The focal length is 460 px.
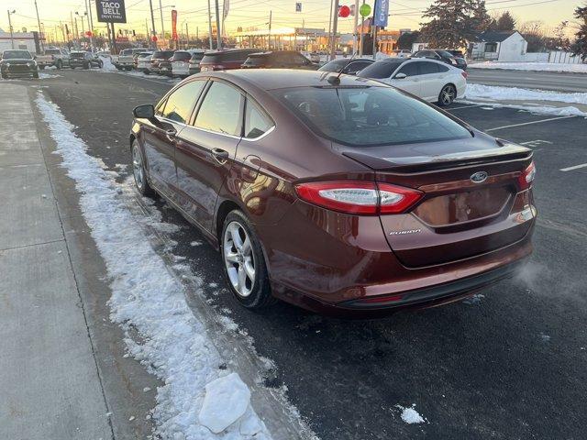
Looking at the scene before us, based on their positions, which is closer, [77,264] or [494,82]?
[77,264]

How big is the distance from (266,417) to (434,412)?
86 cm

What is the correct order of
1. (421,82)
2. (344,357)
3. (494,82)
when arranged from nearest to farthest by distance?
(344,357) < (421,82) < (494,82)

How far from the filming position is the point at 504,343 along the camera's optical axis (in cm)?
295

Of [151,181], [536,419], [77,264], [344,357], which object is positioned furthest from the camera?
[151,181]

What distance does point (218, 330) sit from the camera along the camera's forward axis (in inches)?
119

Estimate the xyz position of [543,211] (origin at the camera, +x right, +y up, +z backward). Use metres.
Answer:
(2.88, 0.10, -5.36)

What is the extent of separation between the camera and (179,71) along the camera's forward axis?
26734 millimetres

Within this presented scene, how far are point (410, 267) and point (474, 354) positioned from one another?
0.85 meters

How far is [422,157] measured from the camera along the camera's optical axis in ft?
8.32

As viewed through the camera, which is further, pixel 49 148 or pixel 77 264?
pixel 49 148

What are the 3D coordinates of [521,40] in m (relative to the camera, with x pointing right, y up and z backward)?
(37.58, 29.56, -76.56)

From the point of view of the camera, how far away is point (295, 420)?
233cm

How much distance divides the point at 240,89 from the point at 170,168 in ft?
4.42

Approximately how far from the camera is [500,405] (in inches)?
96.0

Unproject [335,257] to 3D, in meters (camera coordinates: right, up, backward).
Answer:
(0.22, -0.20, -2.45)

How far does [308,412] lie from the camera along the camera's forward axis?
93.9 inches

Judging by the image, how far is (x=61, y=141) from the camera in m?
8.95

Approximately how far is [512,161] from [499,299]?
4.10 ft

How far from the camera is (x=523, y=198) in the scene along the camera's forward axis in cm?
289

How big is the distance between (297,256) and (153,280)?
1497mm

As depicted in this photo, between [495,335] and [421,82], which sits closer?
[495,335]

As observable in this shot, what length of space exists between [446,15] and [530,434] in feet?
229
